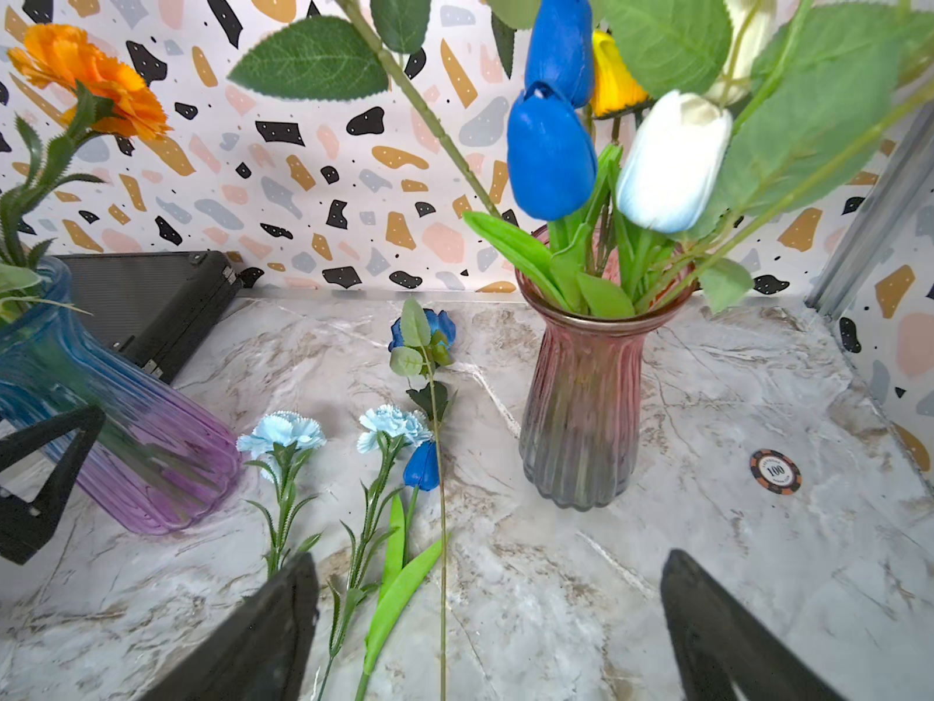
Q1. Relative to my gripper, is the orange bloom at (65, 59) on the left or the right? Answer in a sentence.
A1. Measured against the claw, the orange bloom at (65, 59) lies left.

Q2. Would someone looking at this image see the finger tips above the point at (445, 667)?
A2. Yes.

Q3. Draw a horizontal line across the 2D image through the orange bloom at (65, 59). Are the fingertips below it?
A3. Yes.

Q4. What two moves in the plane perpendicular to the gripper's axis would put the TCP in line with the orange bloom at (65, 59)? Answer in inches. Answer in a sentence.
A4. To line the gripper up with the orange bloom at (65, 59) in its own frame, it should move 9.5in to the left and 4.9in up.

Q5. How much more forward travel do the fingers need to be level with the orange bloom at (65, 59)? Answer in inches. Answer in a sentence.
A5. Along the tool axis, the orange bloom at (65, 59) sits beyond the tool tip by 7.8in.

